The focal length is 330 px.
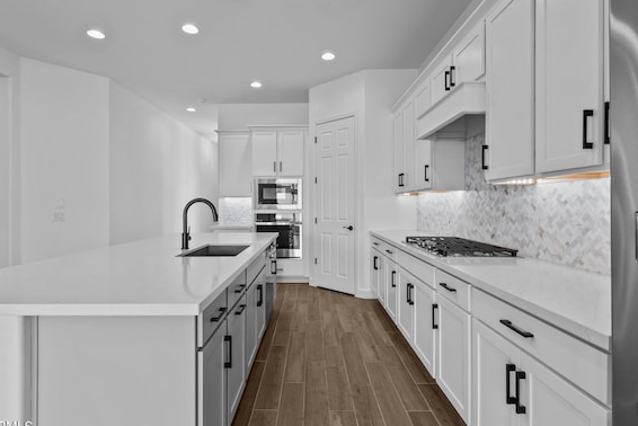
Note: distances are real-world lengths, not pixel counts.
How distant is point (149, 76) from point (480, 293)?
504 cm

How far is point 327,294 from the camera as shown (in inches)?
182

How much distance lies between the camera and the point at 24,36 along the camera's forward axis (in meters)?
3.59

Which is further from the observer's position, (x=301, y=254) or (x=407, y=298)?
(x=301, y=254)

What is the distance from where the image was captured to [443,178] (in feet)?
9.90

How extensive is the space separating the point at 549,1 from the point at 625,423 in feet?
5.24

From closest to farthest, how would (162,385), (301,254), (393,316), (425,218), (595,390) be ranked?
(595,390) < (162,385) < (393,316) < (425,218) < (301,254)

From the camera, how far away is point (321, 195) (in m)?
4.96

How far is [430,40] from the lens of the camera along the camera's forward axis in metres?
3.69

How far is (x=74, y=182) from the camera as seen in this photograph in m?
4.44

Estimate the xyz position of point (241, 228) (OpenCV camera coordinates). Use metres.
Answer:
(-1.32, 0.26, 5.69)

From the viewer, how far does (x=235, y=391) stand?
1.77 m

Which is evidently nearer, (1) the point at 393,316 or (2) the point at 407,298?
(2) the point at 407,298

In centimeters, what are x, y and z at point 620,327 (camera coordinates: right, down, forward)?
(71, 27, 81)

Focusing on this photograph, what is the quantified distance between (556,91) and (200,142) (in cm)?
834

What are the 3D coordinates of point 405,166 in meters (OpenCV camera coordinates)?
(0.98, -0.53, 3.82)

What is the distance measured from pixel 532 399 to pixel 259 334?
1941 mm

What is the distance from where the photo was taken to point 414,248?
253 centimetres

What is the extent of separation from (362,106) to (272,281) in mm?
2563

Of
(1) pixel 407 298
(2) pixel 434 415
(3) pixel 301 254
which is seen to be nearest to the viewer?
(2) pixel 434 415

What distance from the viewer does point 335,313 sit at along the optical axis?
3.79 metres

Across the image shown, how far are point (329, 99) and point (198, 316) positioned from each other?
14.0 feet

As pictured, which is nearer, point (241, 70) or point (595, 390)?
point (595, 390)
